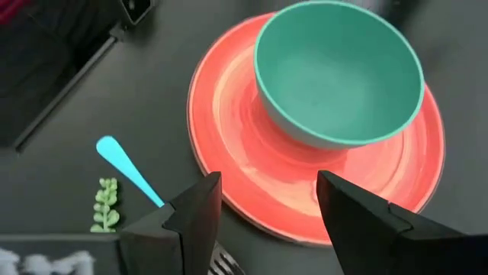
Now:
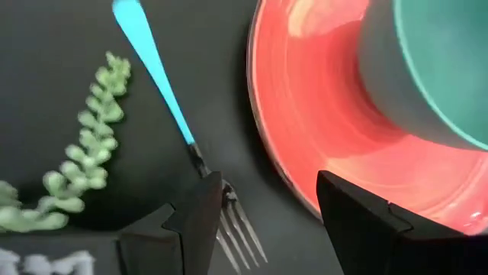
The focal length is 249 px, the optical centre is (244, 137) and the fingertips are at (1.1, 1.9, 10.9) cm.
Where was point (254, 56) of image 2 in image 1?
[194, 141]
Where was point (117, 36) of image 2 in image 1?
[103, 164]
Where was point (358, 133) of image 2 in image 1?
[299, 161]
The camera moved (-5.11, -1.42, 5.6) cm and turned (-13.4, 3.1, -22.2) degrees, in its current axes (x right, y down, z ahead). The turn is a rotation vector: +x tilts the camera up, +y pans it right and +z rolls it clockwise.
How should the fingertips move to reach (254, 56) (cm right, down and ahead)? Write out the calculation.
Match in image 1: (194, 141)
Lens distortion: small
Corrected for the turn = (194, 141) rotated by (13.4, -3.1, 22.2) degrees = (192, 60)
Parallax in x = 192 − 254 = -62 px
Pixels from centre = 192 − 244 = -52 px
Depth = (focal length × move right − pixels from centre × move ahead) / parallax = (249 × (-5.11) − (-52) × 5.6) / (-62) = (-1272.39 − (-291.2)) / (-62) = -981.19 / (-62) = 15.8 cm
Right of the camera = (x − centre x) × depth / focal length = (254 − 244) × 15.8 / 249 = 0.6 cm
Down from the camera = (y − centre y) × depth / focal length = (56 − 137) × 15.8 / 249 = -5.1 cm
From the fingertips = (right, down, depth) − fingertips = (0.6, -5.1, 15.8) − (1.1, 1.9, 10.9) = (-0.5, -7.0, 4.9) cm
Is that point where the fingertips would close? no
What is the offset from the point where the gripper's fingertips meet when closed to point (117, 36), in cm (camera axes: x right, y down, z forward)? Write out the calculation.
Match in image 1: (103, 164)
Lens distortion: small
Corrected for the turn = (103, 164) rotated by (13.4, -3.1, 22.2) degrees = (92, 45)
Parallax in x = 92 − 117 = -25 px
Pixels from centre = 92 − 244 = -152 px
Depth = (focal length × move right − pixels from centre × move ahead) / parallax = (249 × (-5.11) − (-152) × 5.6) / (-25) = (-1272.39 − (-851.2)) / (-25) = -421.19 / (-25) = 16.8 cm
Right of the camera ≈ -8.7 cm
Down from the camera ≈ -6.9 cm
From the fingertips = (right, down, depth) − fingertips = (-8.7, -6.9, 16.8) − (1.1, 1.9, 10.9) = (-9.8, -8.8, 5.9) cm
Is that point where the fingertips would close? no
